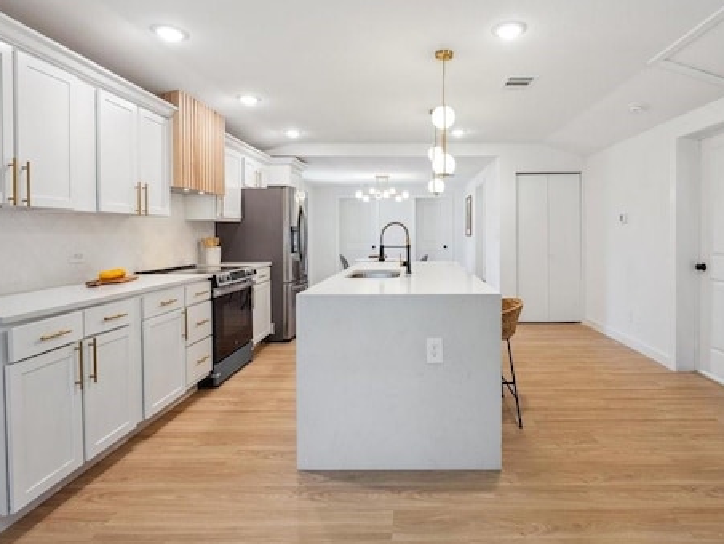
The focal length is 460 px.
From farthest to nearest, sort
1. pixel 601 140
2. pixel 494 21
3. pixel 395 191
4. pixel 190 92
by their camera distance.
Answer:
1. pixel 395 191
2. pixel 601 140
3. pixel 190 92
4. pixel 494 21

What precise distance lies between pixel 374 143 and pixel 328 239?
5022 millimetres

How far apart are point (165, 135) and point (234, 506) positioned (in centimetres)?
284

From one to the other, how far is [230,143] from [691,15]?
4.22 m

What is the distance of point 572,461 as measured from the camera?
2467 millimetres

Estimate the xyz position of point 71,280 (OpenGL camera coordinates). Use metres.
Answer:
(-1.86, -0.05, -3.22)

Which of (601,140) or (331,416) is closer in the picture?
(331,416)

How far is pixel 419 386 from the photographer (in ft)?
7.95

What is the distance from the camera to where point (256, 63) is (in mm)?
3297

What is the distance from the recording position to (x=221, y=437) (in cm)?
303

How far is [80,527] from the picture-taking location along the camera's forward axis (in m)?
2.18

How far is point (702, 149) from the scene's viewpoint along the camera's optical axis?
380 cm

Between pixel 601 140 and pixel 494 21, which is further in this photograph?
pixel 601 140

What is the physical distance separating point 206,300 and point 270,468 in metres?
1.69

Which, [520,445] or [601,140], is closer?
[520,445]

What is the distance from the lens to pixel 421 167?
7.44m

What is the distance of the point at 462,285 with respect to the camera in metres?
2.71

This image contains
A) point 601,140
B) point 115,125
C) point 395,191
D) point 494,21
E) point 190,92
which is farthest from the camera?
point 395,191

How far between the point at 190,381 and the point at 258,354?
1.47m

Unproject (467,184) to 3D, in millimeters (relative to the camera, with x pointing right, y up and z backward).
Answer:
(2320, 1899, -9734)

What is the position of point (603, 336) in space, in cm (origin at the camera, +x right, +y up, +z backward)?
(292, -78, -531)

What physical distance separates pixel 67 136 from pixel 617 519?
343 centimetres

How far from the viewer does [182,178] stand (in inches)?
158
